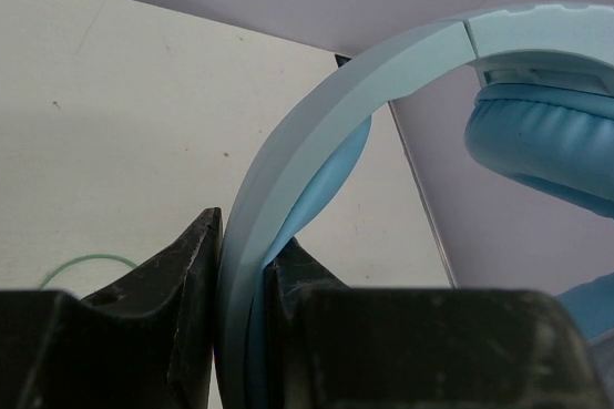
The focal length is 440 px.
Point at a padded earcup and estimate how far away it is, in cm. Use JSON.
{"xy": [551, 140], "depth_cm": 11.5}
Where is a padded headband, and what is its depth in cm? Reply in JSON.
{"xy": [500, 41], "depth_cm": 9.7}
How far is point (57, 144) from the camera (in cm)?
44.1
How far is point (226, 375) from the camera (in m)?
0.10
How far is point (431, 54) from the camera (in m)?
0.10
